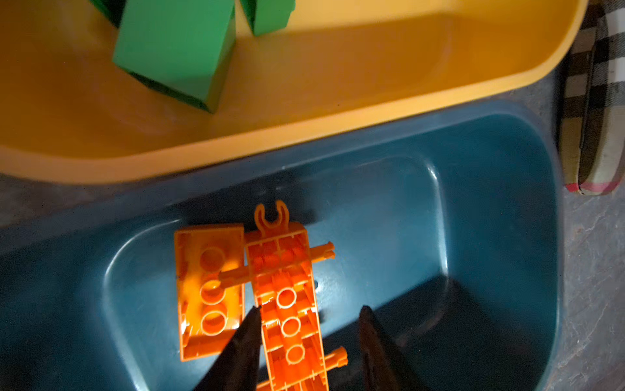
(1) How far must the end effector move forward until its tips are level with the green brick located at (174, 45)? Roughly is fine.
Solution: 0.03m
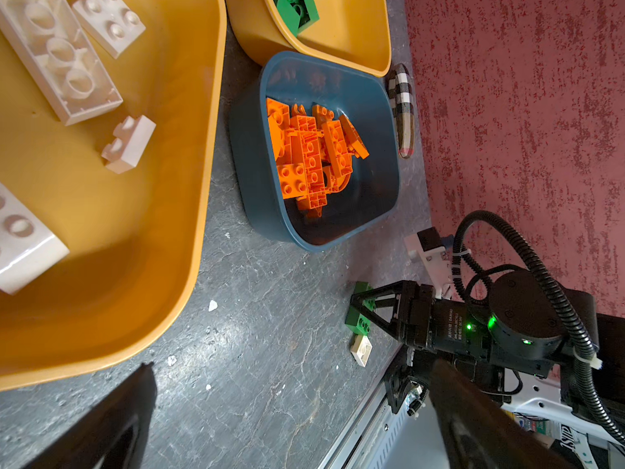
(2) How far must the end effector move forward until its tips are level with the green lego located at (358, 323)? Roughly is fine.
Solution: 0.22m
